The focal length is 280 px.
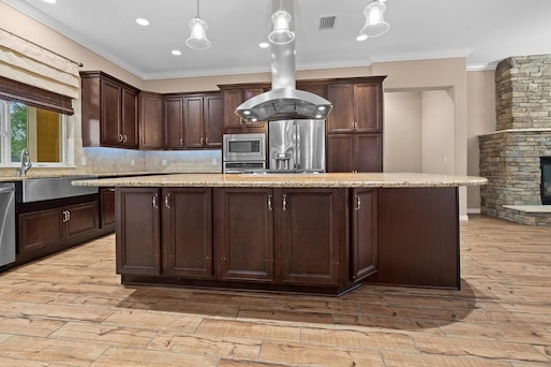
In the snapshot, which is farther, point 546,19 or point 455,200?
point 546,19

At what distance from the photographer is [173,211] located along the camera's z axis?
2.18 m

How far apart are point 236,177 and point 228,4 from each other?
2223 mm

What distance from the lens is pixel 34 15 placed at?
3184 mm

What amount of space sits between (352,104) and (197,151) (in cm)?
305

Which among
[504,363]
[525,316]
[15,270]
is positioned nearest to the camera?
[504,363]

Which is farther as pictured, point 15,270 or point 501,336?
point 15,270

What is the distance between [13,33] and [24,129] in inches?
43.0

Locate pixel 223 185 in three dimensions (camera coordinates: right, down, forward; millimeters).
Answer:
(-353, 6, 1891)

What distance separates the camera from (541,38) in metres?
4.38

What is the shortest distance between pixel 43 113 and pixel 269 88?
3.27m

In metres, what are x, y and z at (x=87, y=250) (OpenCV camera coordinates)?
(-2.24, 0.79, 3.31)

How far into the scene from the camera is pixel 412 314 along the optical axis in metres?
1.94

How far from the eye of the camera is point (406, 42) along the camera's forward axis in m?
4.39

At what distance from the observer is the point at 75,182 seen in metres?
1.97

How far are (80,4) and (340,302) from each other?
4.11 m

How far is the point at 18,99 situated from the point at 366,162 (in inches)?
187

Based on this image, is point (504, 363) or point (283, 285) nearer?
point (504, 363)

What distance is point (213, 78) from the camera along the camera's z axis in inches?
216

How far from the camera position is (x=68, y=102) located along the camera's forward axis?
3.77 meters

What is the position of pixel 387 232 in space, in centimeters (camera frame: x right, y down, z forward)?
(88, 38, 232)

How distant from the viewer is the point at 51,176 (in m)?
3.03

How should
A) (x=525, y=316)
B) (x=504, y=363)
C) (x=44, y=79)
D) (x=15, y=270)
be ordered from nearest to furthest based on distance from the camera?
(x=504, y=363), (x=525, y=316), (x=15, y=270), (x=44, y=79)
